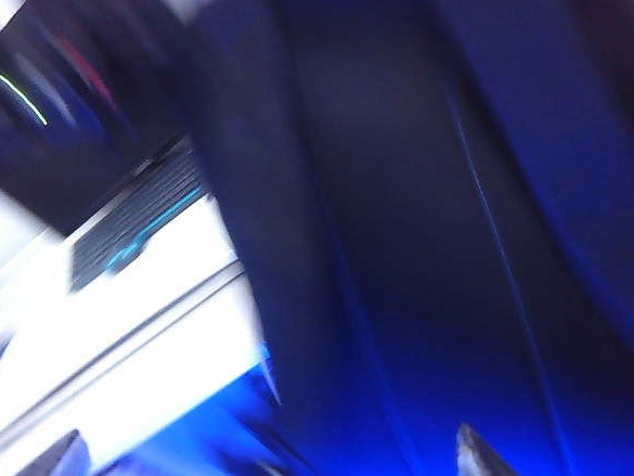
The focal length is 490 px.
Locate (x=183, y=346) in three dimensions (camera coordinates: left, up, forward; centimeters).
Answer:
(18.8, -15.3, 69.8)

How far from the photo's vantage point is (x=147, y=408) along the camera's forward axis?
2.136 ft

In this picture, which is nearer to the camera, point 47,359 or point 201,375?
point 201,375

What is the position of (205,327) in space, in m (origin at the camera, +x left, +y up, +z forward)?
(0.157, -0.127, 0.696)

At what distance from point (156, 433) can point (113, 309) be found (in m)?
0.254

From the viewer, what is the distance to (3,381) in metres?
0.925

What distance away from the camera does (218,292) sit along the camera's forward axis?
2.418 ft

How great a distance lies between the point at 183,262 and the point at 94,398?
0.819ft

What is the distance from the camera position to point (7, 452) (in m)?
0.830

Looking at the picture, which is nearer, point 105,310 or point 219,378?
point 219,378

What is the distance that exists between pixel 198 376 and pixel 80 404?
0.280 m

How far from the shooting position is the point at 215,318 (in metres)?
0.694

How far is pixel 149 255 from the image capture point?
2.851ft

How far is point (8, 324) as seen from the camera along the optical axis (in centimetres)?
119.2

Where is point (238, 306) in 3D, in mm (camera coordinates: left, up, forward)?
(107, -94, 676)

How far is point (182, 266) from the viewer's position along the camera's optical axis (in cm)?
75.2

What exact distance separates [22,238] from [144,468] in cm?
61.4

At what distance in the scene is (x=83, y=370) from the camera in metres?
0.774

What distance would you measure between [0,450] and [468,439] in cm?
99.4

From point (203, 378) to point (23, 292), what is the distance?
2.561 feet
